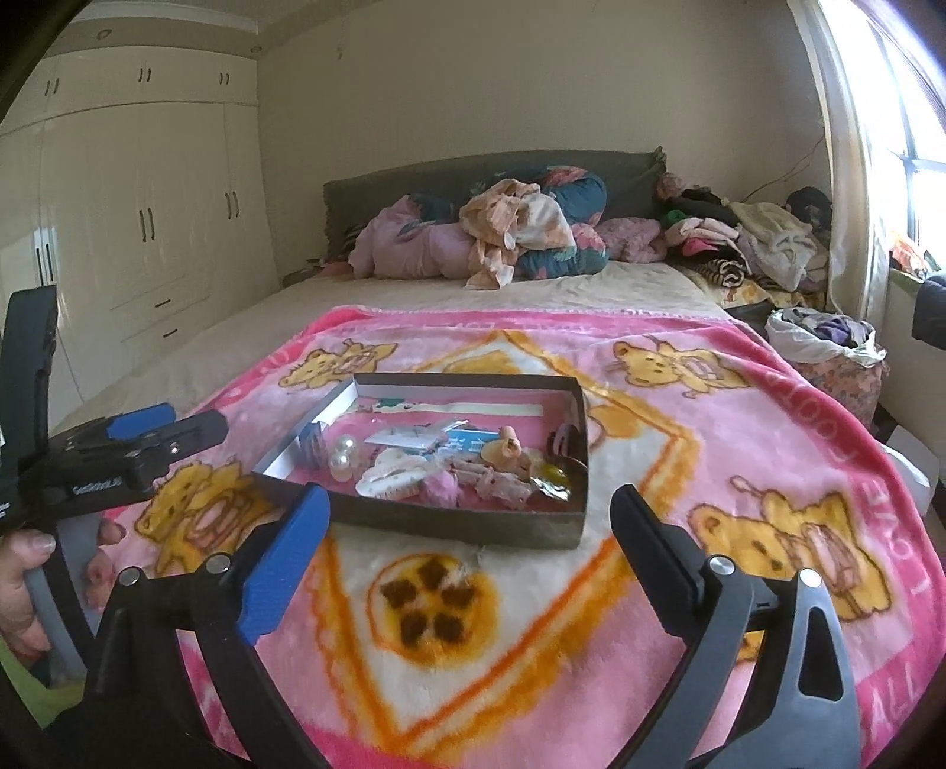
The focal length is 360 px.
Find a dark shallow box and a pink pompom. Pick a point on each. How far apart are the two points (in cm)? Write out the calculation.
Dark shallow box: at (547, 530), depth ~ 24.1 cm
Pink pompom: at (438, 490), depth ~ 27.5 cm
Offset in the image plane ~ 8.3 cm
Depth offset = 27.5 - 24.1 = 3.4 cm
Straight-line distance = sqrt(offset in the image plane**2 + depth offset**2) = sqrt(8.3**2 + 3.4**2) = 9.0 cm
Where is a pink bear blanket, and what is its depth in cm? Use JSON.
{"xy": [556, 661], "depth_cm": 17.0}
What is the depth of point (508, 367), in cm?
54.1
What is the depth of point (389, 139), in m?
1.995
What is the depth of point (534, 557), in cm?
24.4
